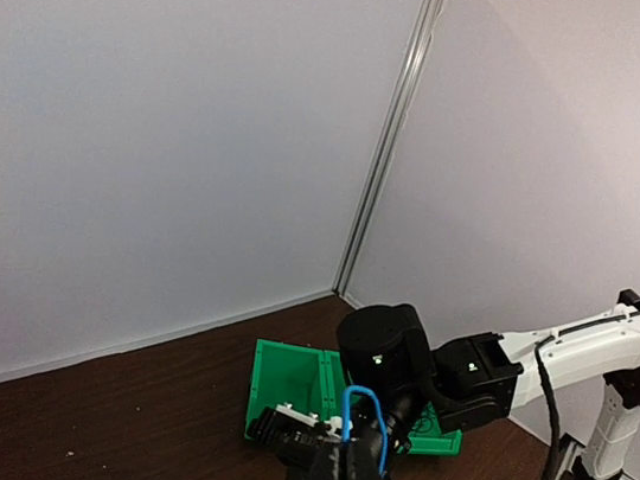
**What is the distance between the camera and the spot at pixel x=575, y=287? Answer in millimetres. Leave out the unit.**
685

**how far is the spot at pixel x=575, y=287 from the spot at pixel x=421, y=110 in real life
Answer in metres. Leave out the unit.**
0.532

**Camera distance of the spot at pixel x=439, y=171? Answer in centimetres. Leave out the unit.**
88.6

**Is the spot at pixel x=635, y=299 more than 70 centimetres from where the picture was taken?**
Nope

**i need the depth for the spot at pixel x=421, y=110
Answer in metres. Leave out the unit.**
0.899

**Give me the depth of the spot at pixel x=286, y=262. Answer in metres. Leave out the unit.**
0.917

